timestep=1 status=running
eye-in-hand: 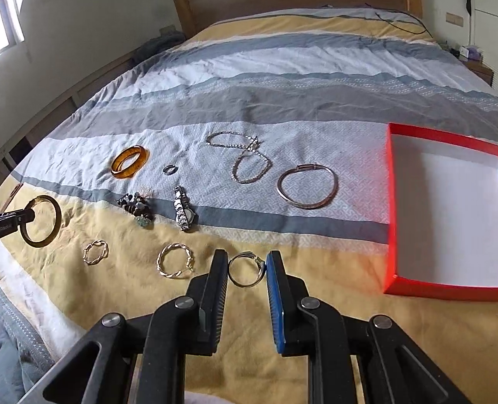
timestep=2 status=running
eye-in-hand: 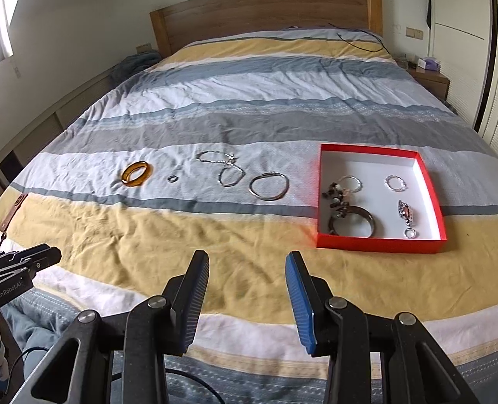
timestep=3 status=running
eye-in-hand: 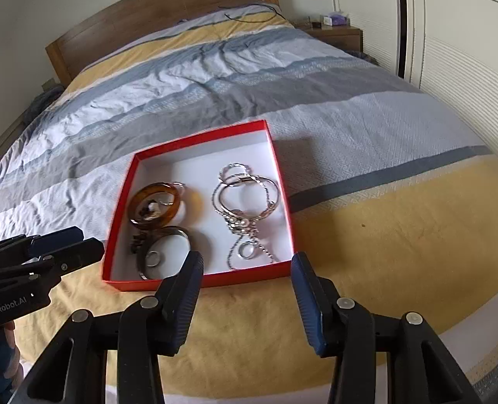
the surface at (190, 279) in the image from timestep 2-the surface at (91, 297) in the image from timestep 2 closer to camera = surface at (190, 279) in the image from timestep 2
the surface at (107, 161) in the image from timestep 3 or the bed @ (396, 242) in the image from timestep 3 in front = bed @ (396, 242) in the image from timestep 3
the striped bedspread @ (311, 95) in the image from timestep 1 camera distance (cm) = 42.1
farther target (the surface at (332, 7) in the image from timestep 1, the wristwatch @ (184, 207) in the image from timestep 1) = surface at (332, 7) in the image from timestep 1
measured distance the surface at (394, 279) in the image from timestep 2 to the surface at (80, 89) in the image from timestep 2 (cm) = 214.8
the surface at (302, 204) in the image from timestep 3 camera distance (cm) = 25.9
